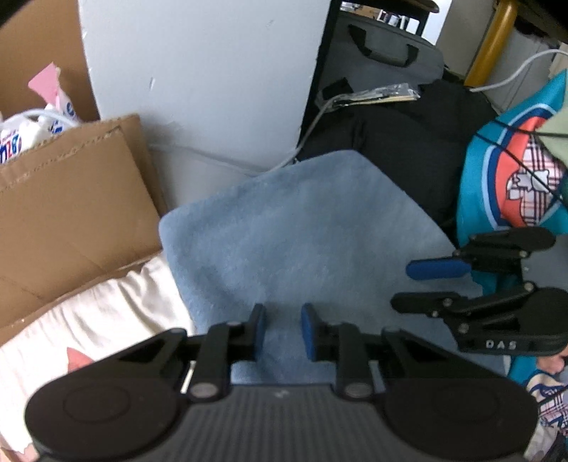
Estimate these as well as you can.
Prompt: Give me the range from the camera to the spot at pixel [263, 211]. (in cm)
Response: 17.7 centimeters

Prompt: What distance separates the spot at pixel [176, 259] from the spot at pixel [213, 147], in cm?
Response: 14.4 centimeters

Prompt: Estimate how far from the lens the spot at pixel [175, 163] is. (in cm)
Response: 23.7 centimeters

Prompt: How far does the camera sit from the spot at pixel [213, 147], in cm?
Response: 24.7 centimeters

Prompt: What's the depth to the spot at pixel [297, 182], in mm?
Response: 194 millimeters

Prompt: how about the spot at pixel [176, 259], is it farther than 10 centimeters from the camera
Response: Yes

